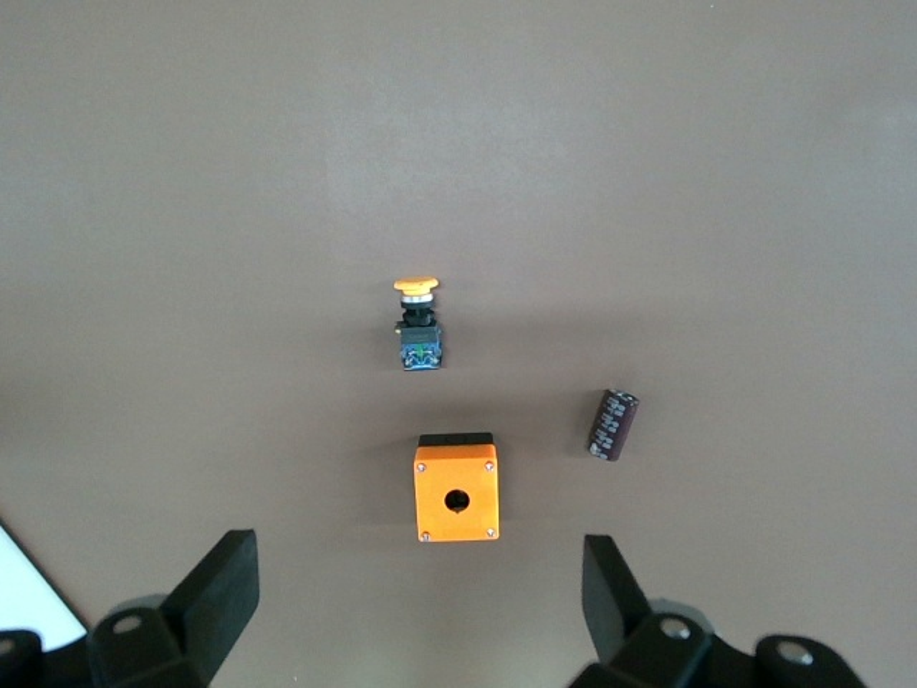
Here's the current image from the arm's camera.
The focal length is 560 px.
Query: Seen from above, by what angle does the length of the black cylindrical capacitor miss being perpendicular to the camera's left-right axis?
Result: 16 deg
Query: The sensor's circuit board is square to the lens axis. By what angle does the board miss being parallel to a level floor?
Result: 12 deg
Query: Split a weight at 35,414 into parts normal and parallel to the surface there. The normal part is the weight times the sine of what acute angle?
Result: 90 deg
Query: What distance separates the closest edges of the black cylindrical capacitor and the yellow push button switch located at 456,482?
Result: 91 millimetres
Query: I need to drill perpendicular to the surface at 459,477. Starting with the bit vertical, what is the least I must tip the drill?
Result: 2 deg
